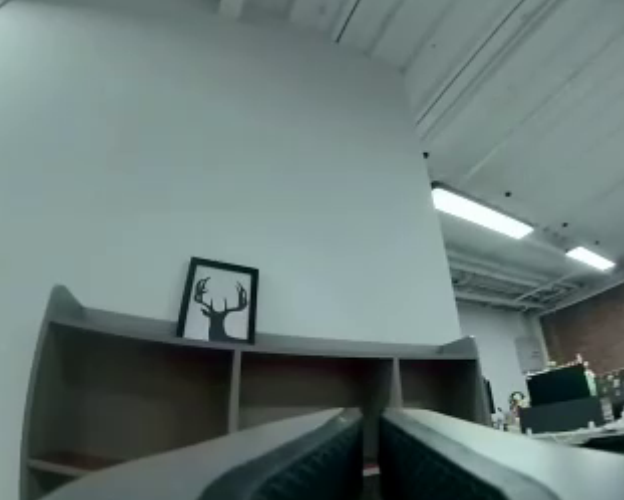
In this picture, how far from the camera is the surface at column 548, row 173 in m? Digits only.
2.1
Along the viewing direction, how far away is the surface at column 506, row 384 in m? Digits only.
3.5
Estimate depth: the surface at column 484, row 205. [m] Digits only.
2.0
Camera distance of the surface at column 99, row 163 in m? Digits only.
0.7
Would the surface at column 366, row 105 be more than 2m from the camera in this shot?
no
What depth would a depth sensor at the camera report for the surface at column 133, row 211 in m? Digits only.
0.7
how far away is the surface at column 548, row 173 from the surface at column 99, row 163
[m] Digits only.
3.0
